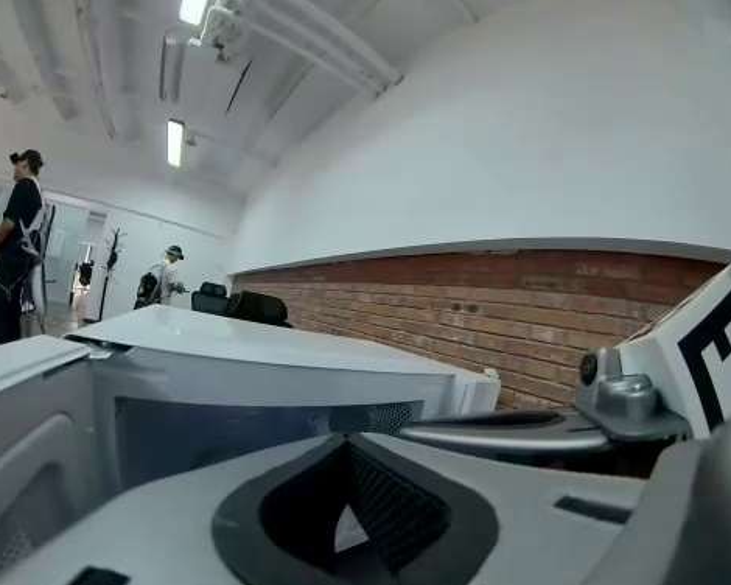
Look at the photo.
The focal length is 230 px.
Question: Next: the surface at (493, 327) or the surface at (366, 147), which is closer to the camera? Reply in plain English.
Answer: Of the surface at (493, 327) and the surface at (366, 147), the one in front from the camera's view is the surface at (493, 327).

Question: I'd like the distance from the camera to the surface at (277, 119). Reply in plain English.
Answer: The surface at (277, 119) has a depth from the camera of 2.36 m.

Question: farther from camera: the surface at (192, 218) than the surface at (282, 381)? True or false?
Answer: true

